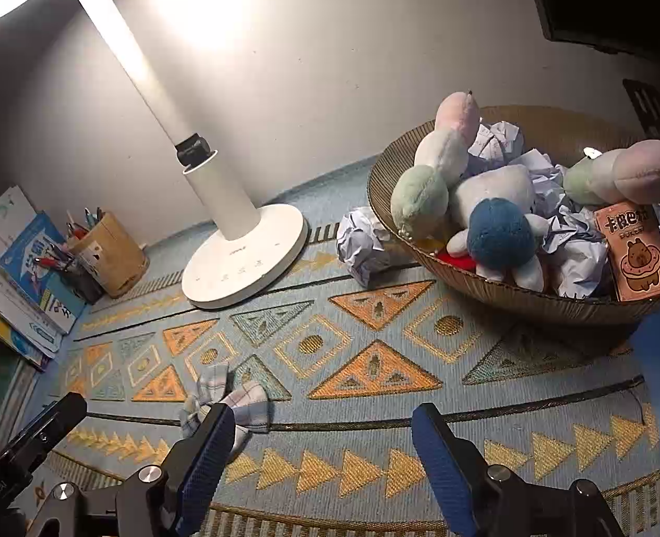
The image puts the surface at (411, 224) at a depth of 17.6 cm.
Ranking the bow near (250, 404) and the paper ball near (362, 245) by depth, the farther comes out as the paper ball.
The camera sees the surface at (217, 441) at a depth of 8.7 cm.
